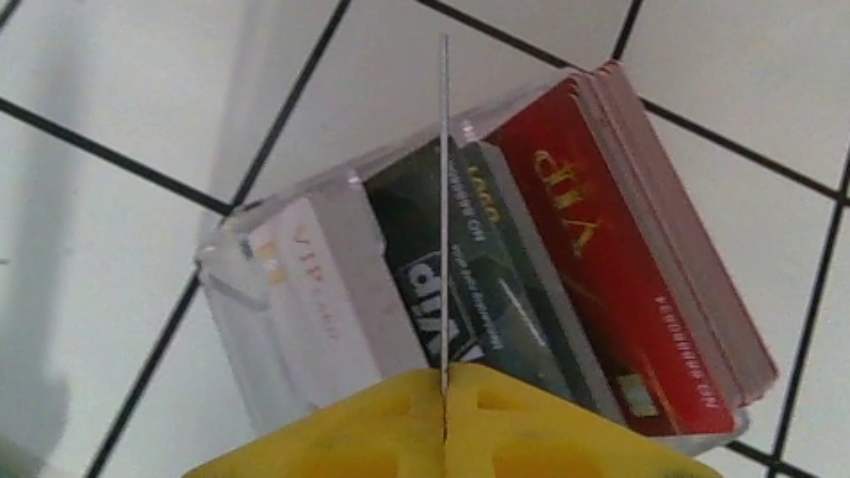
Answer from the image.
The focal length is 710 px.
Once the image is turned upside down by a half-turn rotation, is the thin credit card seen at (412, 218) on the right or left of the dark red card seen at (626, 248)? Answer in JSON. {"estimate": "right"}
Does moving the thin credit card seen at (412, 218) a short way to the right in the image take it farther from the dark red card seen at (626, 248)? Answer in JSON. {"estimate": "no"}
